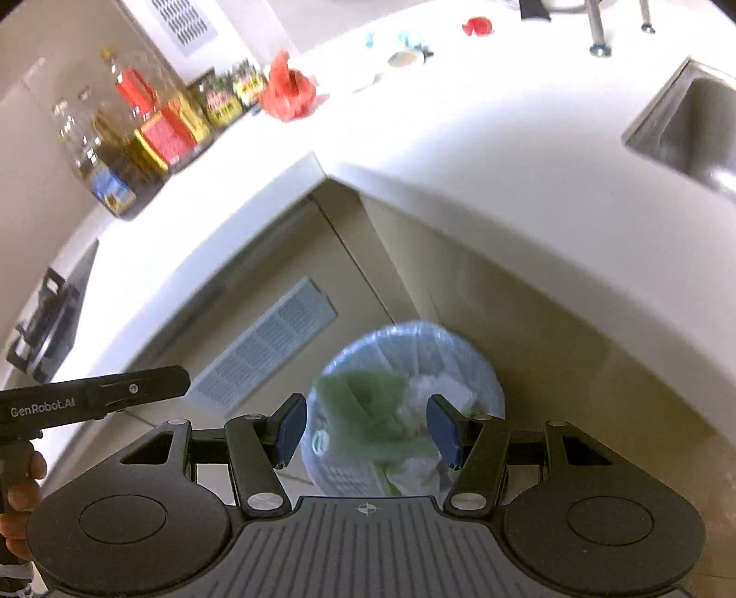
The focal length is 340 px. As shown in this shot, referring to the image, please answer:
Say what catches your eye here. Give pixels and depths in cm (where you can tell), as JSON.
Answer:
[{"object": "lined trash bin", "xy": [408, 405], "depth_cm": 41.6}, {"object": "steel sink", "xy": [691, 132]}]

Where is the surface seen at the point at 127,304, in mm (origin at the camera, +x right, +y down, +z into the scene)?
(-255, 2, 304)

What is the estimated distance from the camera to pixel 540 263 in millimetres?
153

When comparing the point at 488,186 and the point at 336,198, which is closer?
the point at 488,186

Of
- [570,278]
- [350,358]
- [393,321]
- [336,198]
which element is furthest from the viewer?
[393,321]

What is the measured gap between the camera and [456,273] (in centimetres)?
31.8

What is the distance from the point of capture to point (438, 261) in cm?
33.4

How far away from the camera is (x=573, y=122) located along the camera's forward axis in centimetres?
19.0

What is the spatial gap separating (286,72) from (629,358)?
1.405 ft

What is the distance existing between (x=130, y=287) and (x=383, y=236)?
1.023 feet

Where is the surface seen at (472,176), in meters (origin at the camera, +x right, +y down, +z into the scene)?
(0.062, -0.073, 0.191)

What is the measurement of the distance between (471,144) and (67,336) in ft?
1.796

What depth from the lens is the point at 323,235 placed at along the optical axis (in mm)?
398

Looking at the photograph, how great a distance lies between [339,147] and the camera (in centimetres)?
28.2

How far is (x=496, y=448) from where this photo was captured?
75mm

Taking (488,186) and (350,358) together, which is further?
(350,358)

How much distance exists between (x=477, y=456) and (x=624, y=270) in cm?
10.8

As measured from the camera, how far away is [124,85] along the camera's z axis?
38.1cm
